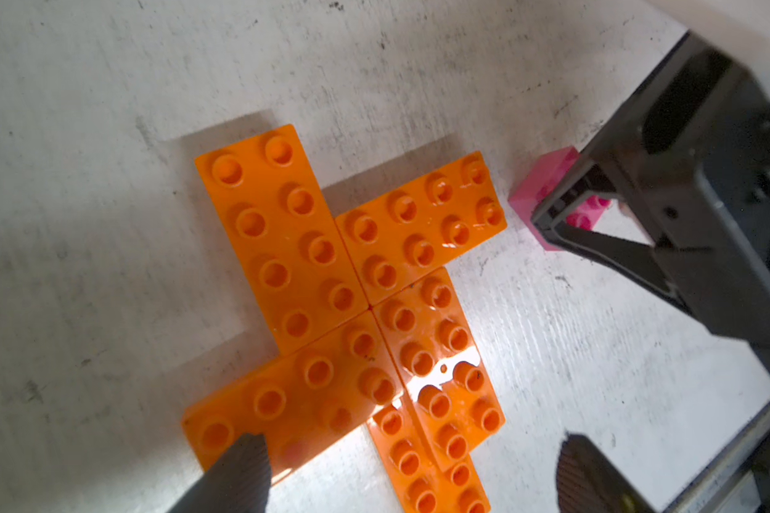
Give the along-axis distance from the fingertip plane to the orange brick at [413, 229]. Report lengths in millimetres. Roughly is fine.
68
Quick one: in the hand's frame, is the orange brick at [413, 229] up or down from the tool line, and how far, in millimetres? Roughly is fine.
up 19
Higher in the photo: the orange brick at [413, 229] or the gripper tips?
the orange brick at [413, 229]
